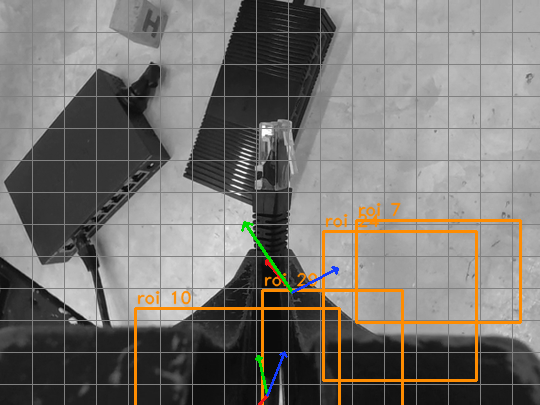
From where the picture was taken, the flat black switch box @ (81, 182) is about 32.6 centimeters away.
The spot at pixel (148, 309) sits 32.1 centimeters from the camera.
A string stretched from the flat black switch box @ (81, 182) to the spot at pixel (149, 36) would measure 13.9 centimeters.
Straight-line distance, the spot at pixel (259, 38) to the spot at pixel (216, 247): 15.9 centimeters.
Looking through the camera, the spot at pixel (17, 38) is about 41.1 centimeters away.
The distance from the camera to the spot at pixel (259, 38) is 25.7 centimeters.
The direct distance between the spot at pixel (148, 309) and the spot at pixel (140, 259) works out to 4.5 centimeters.
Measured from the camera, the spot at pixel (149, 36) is 31.6 centimeters away.
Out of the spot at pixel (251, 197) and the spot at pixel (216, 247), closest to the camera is the spot at pixel (251, 197).
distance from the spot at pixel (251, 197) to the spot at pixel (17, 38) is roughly 35.7 centimeters
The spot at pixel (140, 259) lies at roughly 32.7 centimeters from the camera.
